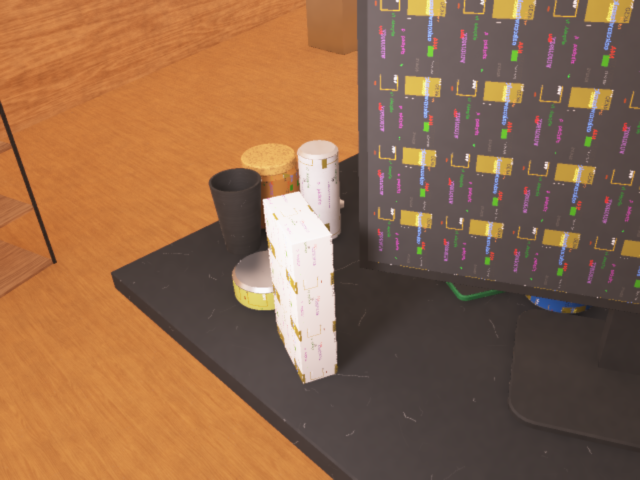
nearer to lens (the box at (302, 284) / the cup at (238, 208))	The box
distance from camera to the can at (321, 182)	31.1 in
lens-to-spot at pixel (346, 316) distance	28.2 in
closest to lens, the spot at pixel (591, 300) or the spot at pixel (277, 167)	The spot at pixel (591, 300)
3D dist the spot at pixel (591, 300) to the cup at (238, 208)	16.8 in
